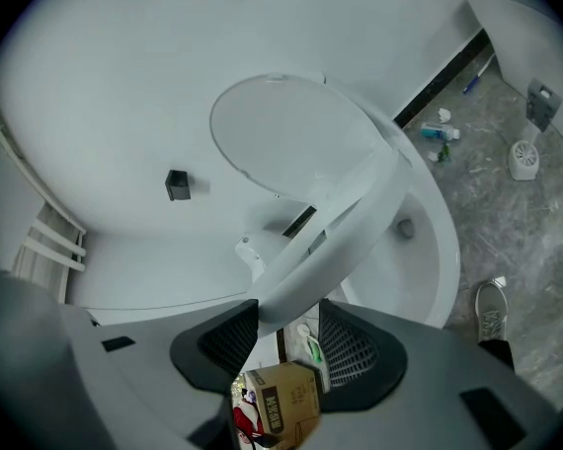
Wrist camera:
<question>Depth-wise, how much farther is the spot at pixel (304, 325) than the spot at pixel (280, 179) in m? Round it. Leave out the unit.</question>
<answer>0.68</answer>
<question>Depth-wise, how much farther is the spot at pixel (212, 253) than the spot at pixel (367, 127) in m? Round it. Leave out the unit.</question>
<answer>1.35</answer>
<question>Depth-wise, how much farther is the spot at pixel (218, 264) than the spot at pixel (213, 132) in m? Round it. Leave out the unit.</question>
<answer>1.26</answer>
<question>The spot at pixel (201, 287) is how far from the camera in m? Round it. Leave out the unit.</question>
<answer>1.44</answer>
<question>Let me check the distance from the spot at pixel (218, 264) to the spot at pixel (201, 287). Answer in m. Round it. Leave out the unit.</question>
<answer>0.31</answer>
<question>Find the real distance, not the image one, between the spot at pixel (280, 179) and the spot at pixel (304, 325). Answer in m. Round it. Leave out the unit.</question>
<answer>1.24</answer>
